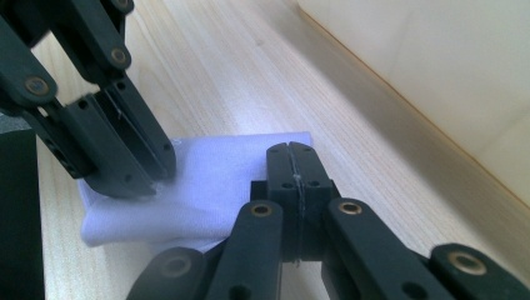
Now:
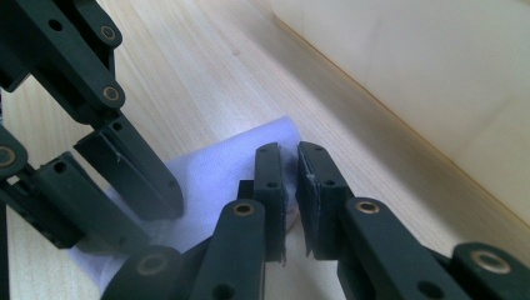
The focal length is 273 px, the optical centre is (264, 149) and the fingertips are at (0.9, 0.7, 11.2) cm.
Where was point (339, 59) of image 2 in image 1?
[363, 53]
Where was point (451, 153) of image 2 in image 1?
[474, 151]
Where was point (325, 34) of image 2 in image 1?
[351, 27]
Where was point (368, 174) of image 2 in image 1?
[388, 167]
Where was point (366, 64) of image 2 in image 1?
[392, 60]
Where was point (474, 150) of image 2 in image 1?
[497, 149]
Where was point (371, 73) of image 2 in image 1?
[397, 68]
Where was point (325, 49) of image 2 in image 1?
[350, 42]
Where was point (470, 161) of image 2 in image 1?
[493, 160]
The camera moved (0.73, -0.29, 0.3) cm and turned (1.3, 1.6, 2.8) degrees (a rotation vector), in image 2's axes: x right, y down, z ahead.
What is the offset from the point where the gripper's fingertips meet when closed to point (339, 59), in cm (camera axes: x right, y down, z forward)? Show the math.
Match in image 1: (363, 53)
Lens distortion: small, but there's too little parallax to triangulate reliably
Estimated depth ≈ 15.9 cm
Right of the camera = (x - centre x) × depth / focal length = (339 - 264) × 15.9 / 273 = 4.4 cm
Down from the camera = (y - centre y) × depth / focal length = (59 - 149) × 15.9 / 273 = -5.2 cm
Offset = (right, down, depth) - fingertips = (4.4, -5.2, 15.9) - (0.9, 0.7, 11.2) = (3.5, -5.9, 4.7) cm
Between the fingers? no
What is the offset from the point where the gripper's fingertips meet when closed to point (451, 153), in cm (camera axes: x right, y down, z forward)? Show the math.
Match in image 1: (474, 151)
Lens distortion: small
With the camera's turn undone = (474, 151) rotated by (-1.3, -1.6, -2.8) degrees = (462, 147)
Shift in x = 462 - 451 = 11 px
Pixels from centre = 462 - 264 = 198 px
Depth = (focal length × move right - pixels from centre × move ahead) / shift = (273 × 0.73 - 198 × 0.3) / 11 = (199.29 - 59.4) / 11 = 139.89 / 11 = 12.7 cm
Right of the camera = (x - centre x) × depth / focal length = (451 - 264) × 12.7 / 273 = 8.7 cm
Down from the camera = (y - centre y) × depth / focal length = (153 - 149) × 12.7 / 273 = 0.2 cm
Offset = (right, down, depth) - fingertips = (8.7, 0.2, 12.7) - (0.9, 0.7, 11.2) = (7.8, -0.5, 1.5) cm
Between the fingers? no
